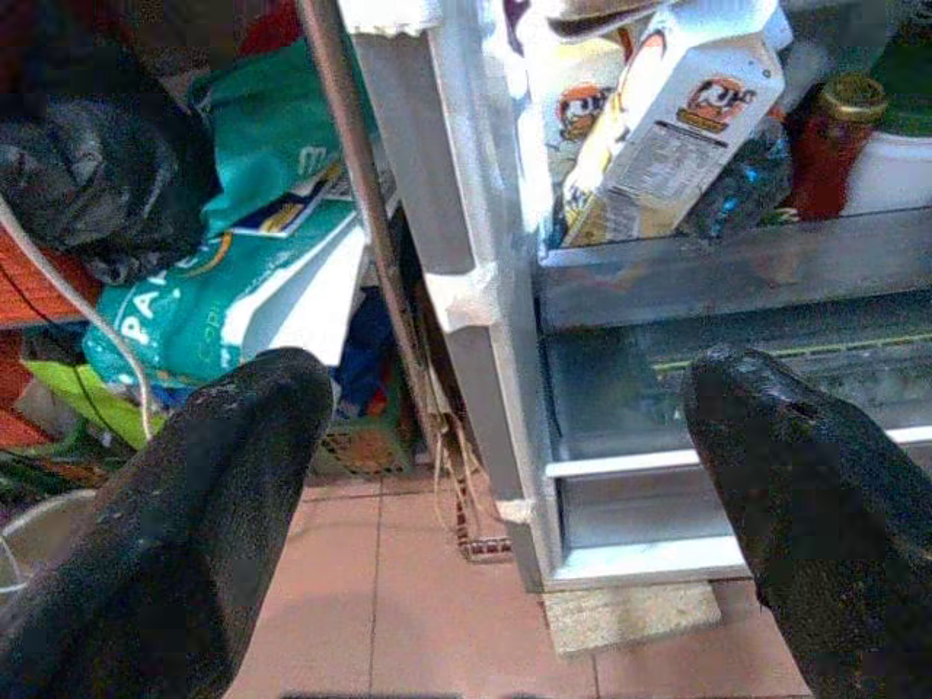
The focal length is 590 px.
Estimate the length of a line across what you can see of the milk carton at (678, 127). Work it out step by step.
Physical size ≈ 8.4 cm
Edge pixels: (614, 93), (730, 155)
Size in the image = √((730 - 614)² + (155 - 93)²) = 132 px
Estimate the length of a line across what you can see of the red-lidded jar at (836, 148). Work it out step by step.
Physical size ≈ 3.8 cm
Edge pixels: (803, 135), (856, 157)
Size in the image = √((856 - 803)² + (157 - 135)²) = 57 px
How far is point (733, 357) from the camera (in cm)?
9.3
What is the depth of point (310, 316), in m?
0.47
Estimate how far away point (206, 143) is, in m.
0.51
